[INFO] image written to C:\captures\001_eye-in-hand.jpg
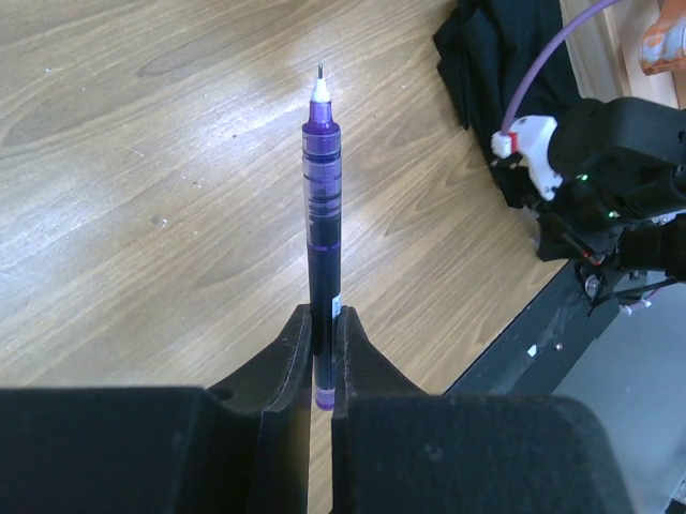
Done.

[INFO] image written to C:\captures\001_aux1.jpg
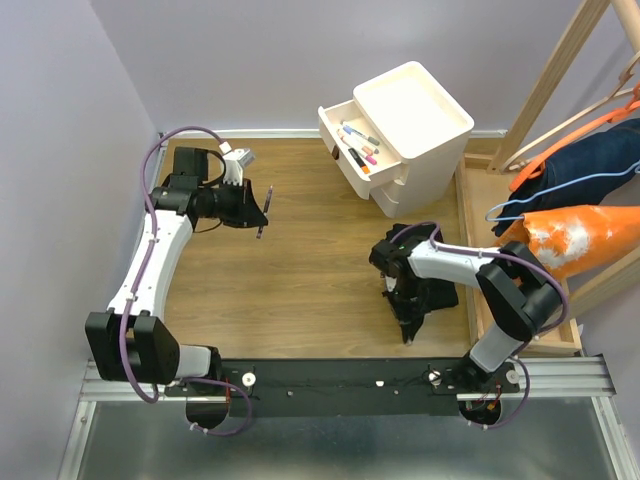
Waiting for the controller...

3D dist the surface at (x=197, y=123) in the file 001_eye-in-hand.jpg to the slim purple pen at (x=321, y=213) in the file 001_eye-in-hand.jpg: 25.0 cm
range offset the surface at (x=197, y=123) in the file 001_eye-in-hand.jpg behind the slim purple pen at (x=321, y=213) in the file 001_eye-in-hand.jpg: 20.6 cm
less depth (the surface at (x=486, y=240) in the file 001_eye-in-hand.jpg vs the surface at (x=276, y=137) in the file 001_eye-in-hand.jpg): the surface at (x=276, y=137) in the file 001_eye-in-hand.jpg
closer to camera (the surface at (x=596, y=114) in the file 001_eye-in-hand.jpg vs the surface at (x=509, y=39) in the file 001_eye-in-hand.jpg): the surface at (x=596, y=114) in the file 001_eye-in-hand.jpg
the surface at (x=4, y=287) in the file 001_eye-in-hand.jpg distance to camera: 26.6 cm
